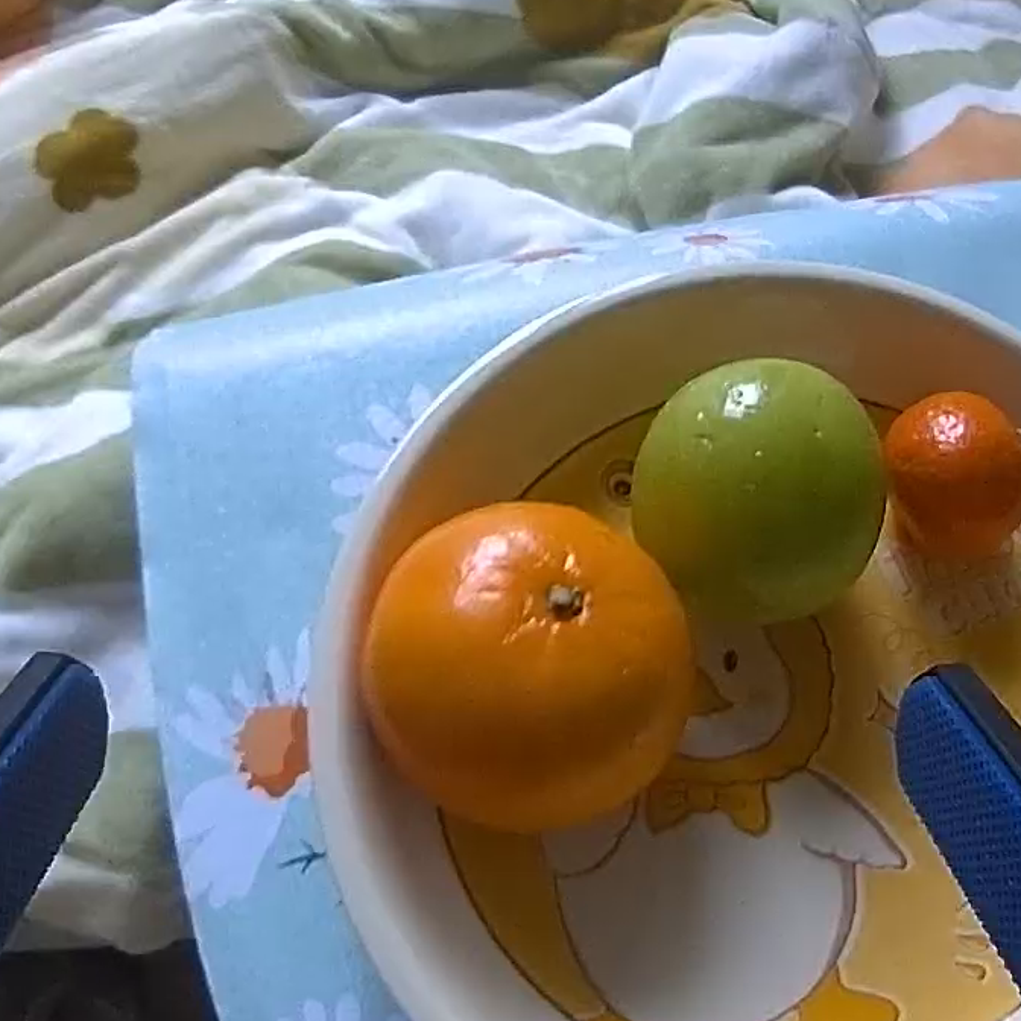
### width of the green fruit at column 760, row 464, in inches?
1.9 in

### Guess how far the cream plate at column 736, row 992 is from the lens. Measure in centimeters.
14.9 cm

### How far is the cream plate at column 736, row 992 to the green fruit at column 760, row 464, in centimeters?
10.3 cm

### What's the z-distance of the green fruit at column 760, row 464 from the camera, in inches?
6.3 in

